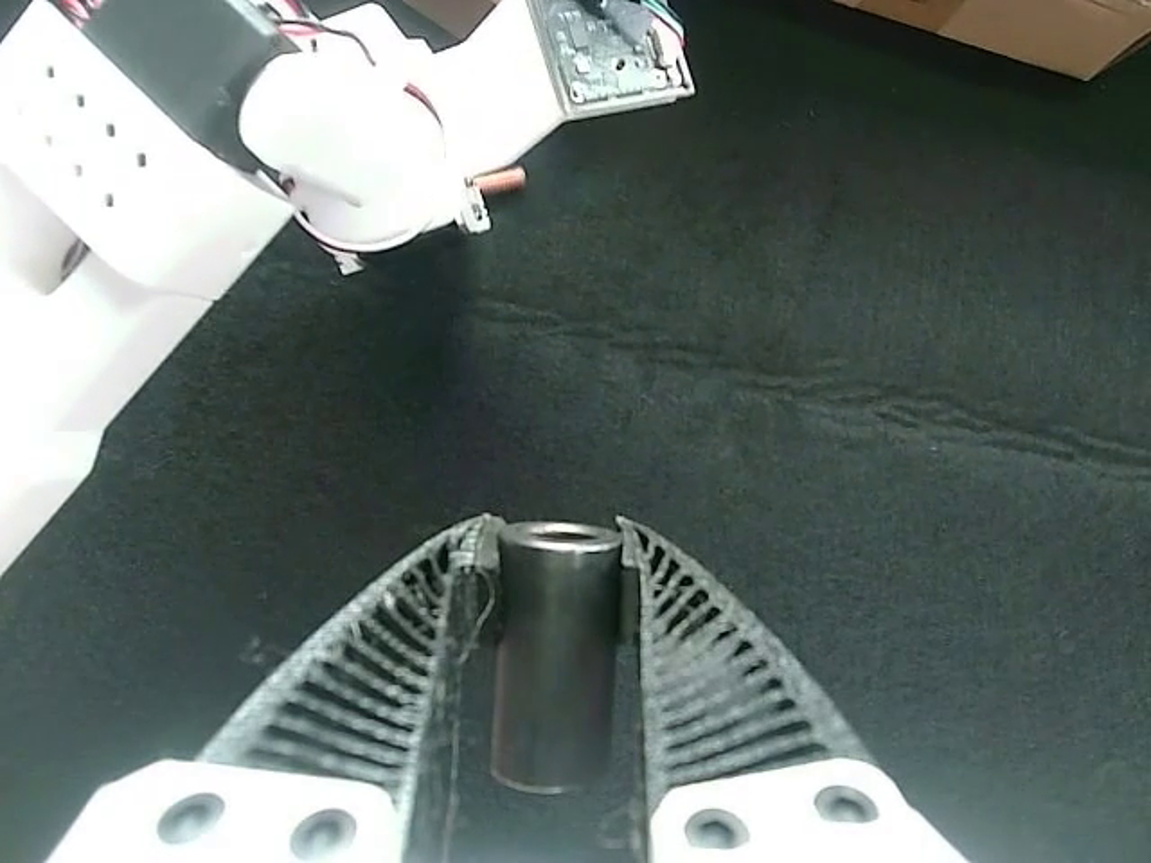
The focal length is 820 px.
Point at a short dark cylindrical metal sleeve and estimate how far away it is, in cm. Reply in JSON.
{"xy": [560, 657], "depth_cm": 12.5}
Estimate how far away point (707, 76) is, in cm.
38.4
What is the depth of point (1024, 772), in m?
0.32
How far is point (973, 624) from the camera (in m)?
0.34
